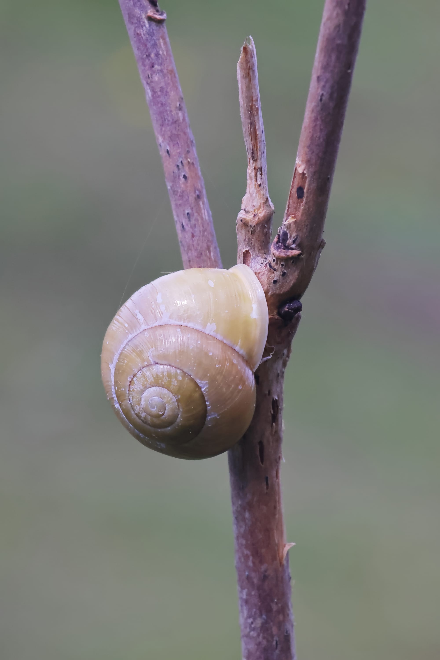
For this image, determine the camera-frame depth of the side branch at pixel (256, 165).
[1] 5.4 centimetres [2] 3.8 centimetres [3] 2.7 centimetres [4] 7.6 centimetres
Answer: 4
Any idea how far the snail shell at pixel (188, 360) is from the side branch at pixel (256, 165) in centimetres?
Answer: 2.2 centimetres
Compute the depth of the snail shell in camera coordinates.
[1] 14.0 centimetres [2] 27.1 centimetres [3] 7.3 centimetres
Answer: 3
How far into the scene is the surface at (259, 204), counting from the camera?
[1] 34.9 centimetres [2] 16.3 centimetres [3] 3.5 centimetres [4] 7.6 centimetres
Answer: 4
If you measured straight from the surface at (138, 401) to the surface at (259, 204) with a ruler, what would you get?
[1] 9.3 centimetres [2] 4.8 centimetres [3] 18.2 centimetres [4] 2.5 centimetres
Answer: 4
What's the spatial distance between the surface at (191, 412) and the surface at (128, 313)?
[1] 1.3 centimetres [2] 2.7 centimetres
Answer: 1
